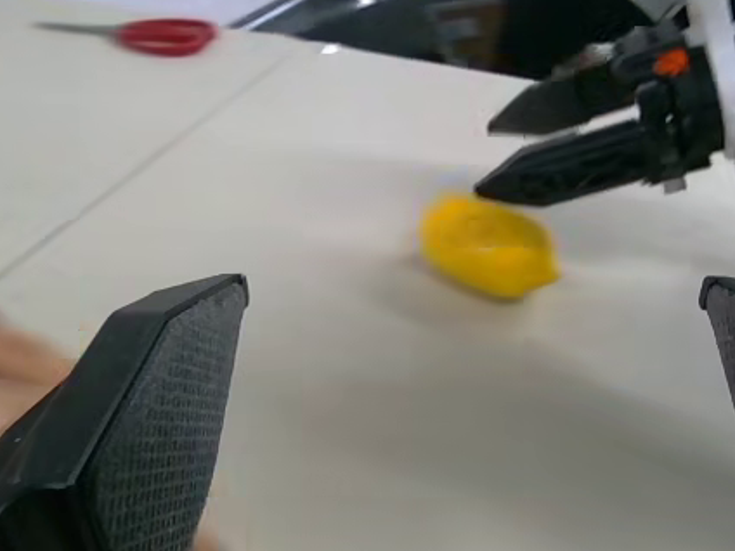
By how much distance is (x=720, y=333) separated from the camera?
9.3 centimetres

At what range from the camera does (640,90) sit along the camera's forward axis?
28.2cm

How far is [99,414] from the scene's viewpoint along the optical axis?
65 mm

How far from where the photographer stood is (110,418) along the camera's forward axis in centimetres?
6.5

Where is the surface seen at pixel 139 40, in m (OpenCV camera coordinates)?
(-0.208, -0.216, 0.630)

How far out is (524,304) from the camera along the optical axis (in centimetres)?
34.1

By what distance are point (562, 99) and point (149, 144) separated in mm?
274

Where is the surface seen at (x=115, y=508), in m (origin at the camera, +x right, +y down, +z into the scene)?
(-0.023, 0.021, 0.064)

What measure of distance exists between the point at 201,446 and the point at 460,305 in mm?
262

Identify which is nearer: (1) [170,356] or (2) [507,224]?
(1) [170,356]

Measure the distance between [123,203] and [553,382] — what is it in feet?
0.859

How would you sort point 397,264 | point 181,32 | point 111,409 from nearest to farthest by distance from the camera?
point 111,409, point 397,264, point 181,32

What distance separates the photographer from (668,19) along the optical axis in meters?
0.290

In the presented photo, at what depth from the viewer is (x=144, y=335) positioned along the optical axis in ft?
0.246

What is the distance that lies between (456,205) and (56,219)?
22.0 cm

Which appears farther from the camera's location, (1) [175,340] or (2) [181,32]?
(2) [181,32]

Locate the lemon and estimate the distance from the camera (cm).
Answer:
[489, 250], 33.5 cm

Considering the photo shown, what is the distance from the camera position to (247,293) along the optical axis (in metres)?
0.107
